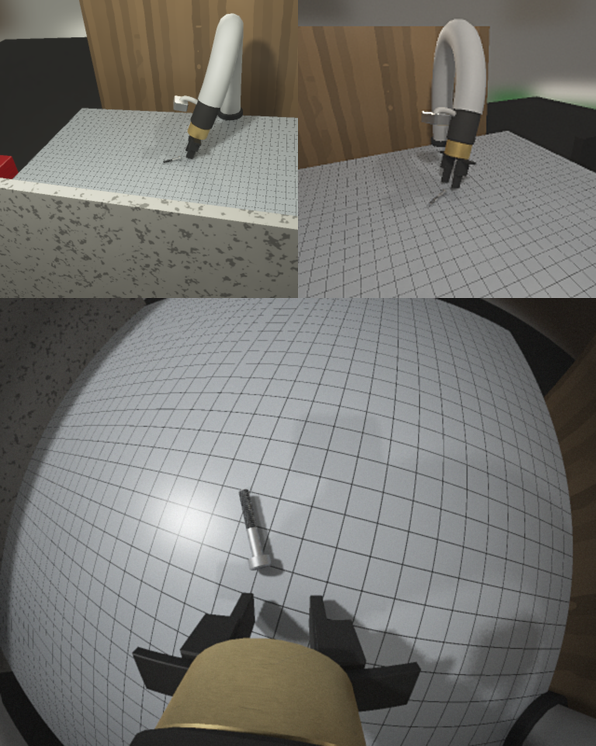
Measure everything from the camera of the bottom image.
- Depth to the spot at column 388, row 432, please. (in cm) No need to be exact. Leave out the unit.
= 18
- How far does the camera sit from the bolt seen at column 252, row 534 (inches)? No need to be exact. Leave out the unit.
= 6
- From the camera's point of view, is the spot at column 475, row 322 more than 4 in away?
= Yes
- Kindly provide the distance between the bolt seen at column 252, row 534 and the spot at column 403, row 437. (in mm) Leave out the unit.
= 143
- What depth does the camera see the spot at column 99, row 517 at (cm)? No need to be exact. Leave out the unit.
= 19
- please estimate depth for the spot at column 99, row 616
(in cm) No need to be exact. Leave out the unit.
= 16
